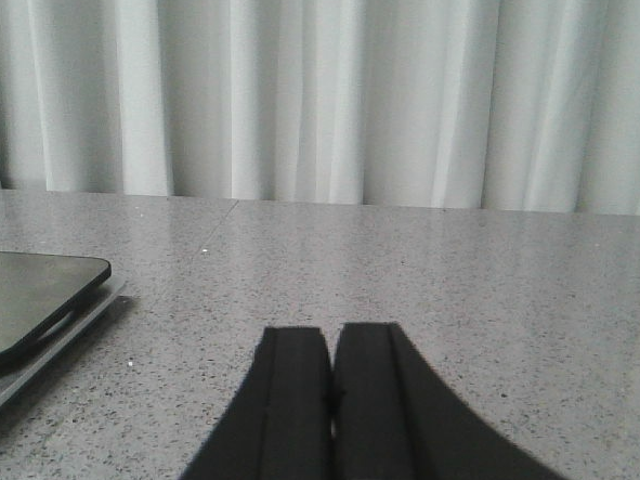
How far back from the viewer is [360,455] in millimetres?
74

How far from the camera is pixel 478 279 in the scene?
1.599 feet

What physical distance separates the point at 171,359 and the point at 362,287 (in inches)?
7.00

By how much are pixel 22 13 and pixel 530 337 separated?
723mm

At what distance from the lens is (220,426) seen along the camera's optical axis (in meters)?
0.07

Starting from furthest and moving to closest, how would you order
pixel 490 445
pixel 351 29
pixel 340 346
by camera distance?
pixel 351 29
pixel 340 346
pixel 490 445

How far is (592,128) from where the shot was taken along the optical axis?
2.324 feet

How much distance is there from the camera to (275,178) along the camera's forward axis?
754 mm

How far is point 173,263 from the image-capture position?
0.50 metres

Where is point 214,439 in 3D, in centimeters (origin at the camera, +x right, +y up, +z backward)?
(-1.4, -2.7, -7.3)

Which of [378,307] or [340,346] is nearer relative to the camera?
[340,346]

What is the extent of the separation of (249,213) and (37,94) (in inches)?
13.69

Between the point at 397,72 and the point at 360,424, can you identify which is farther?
the point at 397,72

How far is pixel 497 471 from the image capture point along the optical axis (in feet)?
0.21

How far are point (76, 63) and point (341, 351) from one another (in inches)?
29.21

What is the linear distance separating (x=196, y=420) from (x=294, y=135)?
1.656 ft

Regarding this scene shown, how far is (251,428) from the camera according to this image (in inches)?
2.94

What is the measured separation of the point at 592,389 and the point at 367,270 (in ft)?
0.71

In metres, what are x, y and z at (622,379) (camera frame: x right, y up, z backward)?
(0.190, -0.087, -0.342)

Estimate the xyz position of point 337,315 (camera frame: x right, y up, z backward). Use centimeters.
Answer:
(1.3, -5.8, -41.0)

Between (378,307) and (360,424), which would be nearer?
(360,424)

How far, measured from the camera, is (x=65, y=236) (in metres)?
0.56

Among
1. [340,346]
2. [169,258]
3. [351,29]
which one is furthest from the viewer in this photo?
[351,29]
